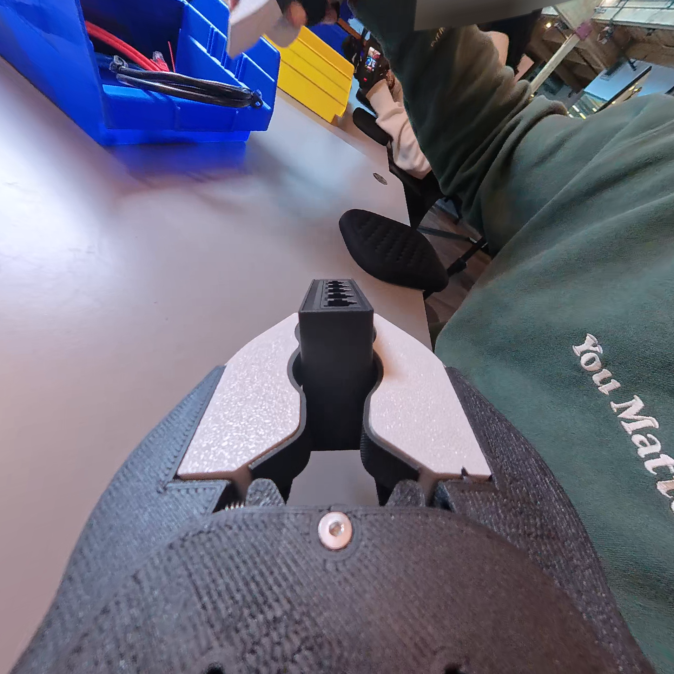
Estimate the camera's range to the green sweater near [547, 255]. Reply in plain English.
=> About 0.270 metres.
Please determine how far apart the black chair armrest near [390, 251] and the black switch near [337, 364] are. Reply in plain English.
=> Around 0.317 metres.
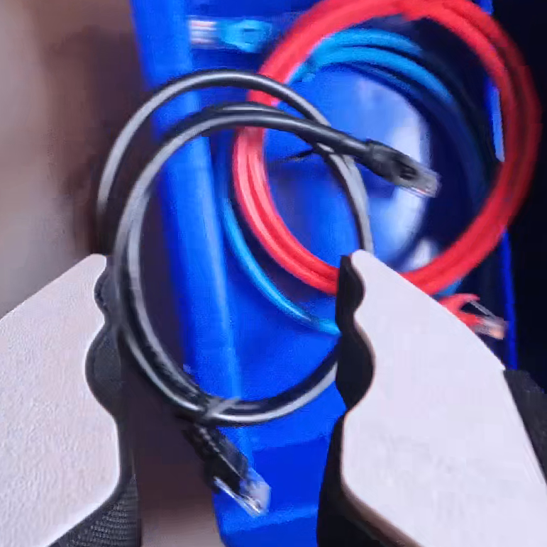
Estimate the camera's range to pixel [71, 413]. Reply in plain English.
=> About 0.081 metres.
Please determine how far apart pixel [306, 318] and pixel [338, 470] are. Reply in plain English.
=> Around 0.168 metres.
